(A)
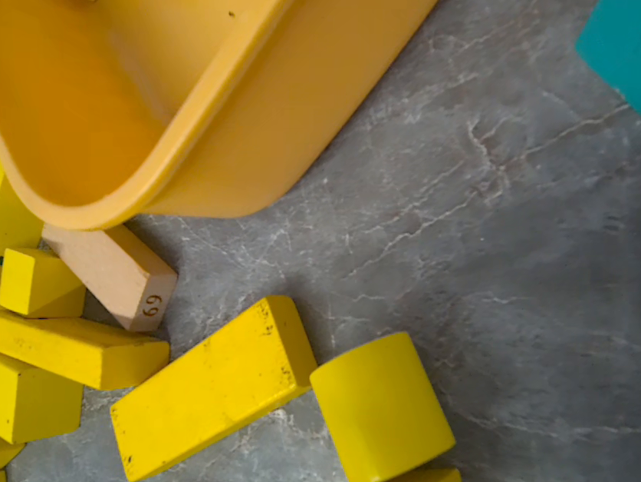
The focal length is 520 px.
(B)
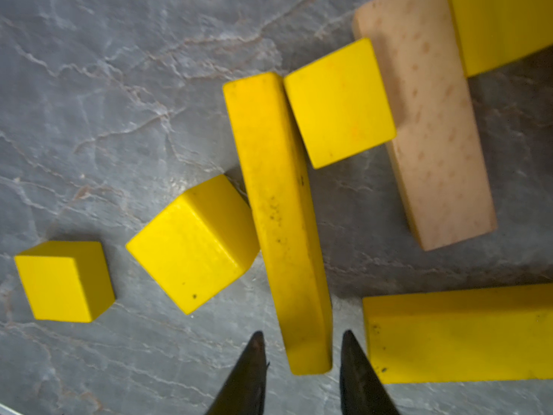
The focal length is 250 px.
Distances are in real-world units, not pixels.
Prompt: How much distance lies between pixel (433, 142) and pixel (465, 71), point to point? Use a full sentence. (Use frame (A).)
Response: A string stretched from pixel (433, 142) to pixel (465, 71) would measure 0.020 metres.

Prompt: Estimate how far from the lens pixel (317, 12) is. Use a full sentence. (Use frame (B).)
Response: Along the camera's viewing axis, pixel (317, 12) is 0.083 metres out.

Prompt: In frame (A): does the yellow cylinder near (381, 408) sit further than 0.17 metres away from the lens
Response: no

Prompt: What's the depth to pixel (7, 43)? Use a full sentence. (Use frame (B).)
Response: The photo places pixel (7, 43) at a depth of 0.109 metres.

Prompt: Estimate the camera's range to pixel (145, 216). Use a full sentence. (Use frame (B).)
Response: The distance from the camera to pixel (145, 216) is 0.118 metres.

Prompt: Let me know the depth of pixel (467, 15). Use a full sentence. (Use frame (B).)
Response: Pixel (467, 15) lies at roughly 0.061 metres from the camera.

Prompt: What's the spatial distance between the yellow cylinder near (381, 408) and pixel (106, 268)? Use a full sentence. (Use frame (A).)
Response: A string stretched from the yellow cylinder near (381, 408) to pixel (106, 268) would measure 0.134 metres.

